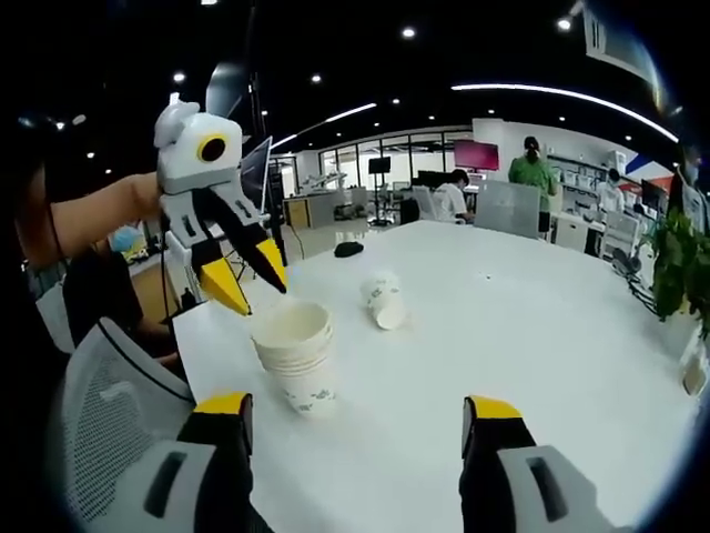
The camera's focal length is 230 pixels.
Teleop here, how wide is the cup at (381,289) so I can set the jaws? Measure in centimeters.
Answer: 5.5
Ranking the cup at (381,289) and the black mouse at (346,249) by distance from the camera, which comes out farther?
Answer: black mouse
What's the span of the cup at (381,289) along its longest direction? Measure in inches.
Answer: 4.0
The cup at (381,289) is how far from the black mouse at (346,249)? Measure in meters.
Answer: 0.368
